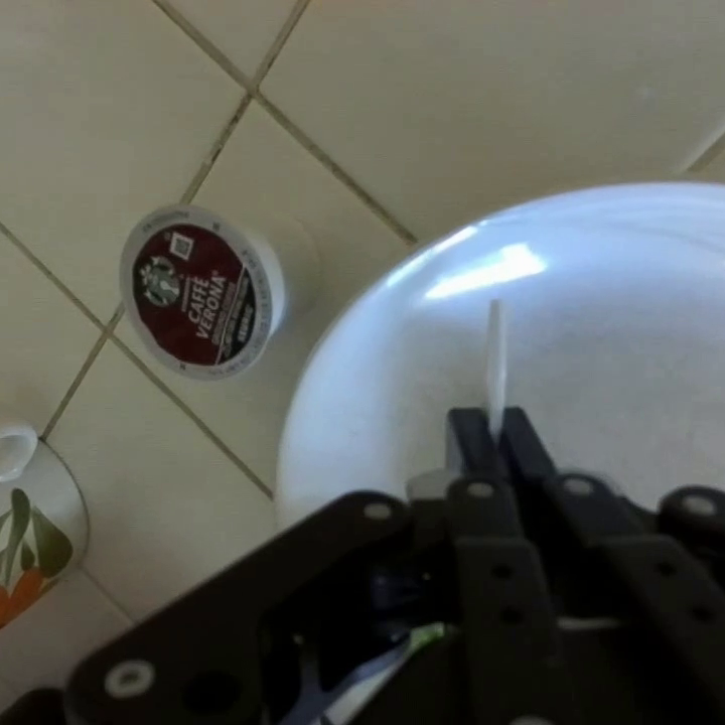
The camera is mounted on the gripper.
Could you tell me the width of the coffee pod?
(1) 9.4 centimeters
(2) 5.7 centimeters
(3) 15.4 centimeters

(2) 5.7 centimeters

